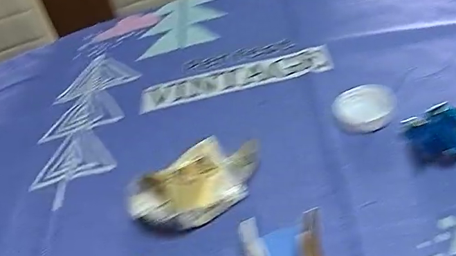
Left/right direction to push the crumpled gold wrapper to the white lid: right.
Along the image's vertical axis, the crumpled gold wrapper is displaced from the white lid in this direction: down.
